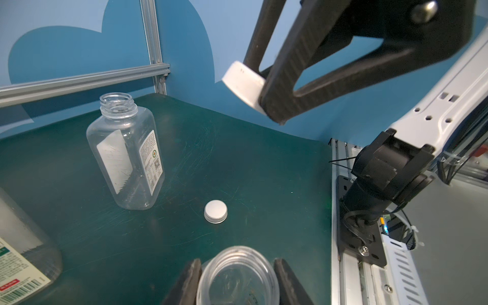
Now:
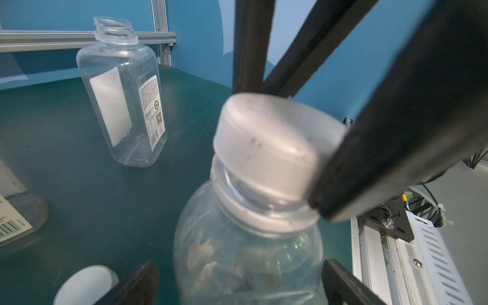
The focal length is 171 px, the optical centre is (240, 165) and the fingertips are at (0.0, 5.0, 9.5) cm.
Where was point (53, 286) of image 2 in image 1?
out of view
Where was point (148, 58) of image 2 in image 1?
[147, 120]
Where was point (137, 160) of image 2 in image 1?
[138, 204]
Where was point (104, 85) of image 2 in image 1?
[109, 151]
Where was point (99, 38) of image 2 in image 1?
[105, 114]
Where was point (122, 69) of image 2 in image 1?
[125, 139]
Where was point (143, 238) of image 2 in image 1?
[146, 282]
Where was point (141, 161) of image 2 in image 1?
[142, 204]
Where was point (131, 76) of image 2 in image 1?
[133, 143]
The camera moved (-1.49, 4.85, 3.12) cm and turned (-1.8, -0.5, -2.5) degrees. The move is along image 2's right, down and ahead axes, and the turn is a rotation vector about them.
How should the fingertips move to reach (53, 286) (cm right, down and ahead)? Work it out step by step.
Same point in image 1: out of view, so can't triangulate
Depth by eye: about 14.1 cm
Right of the camera: about -15.7 cm
Down from the camera: about 9.3 cm
Offset = (right, down, depth) - fingertips = (-15.7, 9.3, 14.1) - (0.0, 5.0, 9.5) = (-15.7, 4.3, 4.6) cm
If I closed now, would that point be between the fingertips? no
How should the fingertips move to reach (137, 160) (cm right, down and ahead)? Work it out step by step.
Same point in image 1: (138, 204)
Lens distortion: small, but non-square pixels can throw off triangulation
Depth by eye: about 24.0 cm
Right of the camera = (x - centre x) * depth / focal length = (137 - 240) * 24.0 / 171 = -14.5 cm
Down from the camera = (y - centre y) * depth / focal length = (160 - 165) * 24.0 / 171 = -0.7 cm
Offset = (right, down, depth) - fingertips = (-14.5, -0.7, 24.0) - (0.0, 5.0, 9.5) = (-14.5, -5.7, 14.5) cm
If I closed now, would that point be between the fingertips? no
